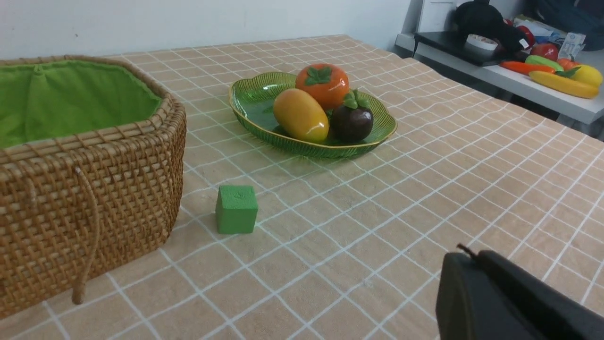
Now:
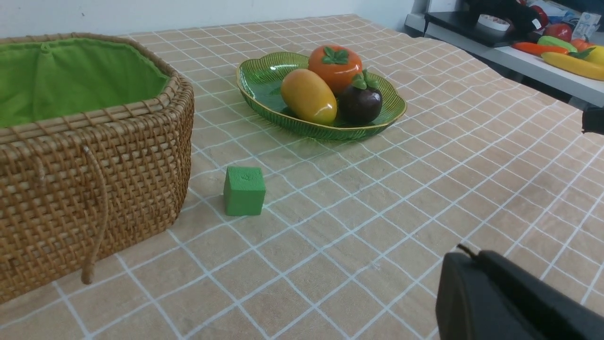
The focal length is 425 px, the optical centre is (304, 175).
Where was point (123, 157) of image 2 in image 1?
[115, 177]
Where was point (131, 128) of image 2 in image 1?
[123, 149]
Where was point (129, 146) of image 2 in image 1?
[120, 166]
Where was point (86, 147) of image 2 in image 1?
[77, 168]
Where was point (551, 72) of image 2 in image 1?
[538, 91]
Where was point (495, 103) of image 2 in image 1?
[484, 120]
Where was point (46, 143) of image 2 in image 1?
[38, 164]
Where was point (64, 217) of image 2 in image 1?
[55, 238]
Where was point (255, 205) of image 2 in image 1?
[247, 223]
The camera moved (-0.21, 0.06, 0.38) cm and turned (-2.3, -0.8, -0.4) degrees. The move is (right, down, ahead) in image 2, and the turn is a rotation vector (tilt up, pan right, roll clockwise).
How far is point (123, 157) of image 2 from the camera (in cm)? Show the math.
Same point in image 1: (115, 177)
Lens distortion: small
Corrected for the turn = (115, 177) rotated by (2.3, 0.8, 0.4) degrees = (122, 159)
Disparity in y = 159 - 157 = 2 px, too small to triangulate
Depth ≈ 31.1 cm
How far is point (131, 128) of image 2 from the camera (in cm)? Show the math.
Same point in image 1: (123, 149)
Lens distortion: small
Corrected for the turn = (123, 149) rotated by (2.3, 0.8, 0.4) degrees = (130, 131)
Disparity in y = 131 - 128 = 3 px, too small to triangulate
Depth ≈ 30.5 cm
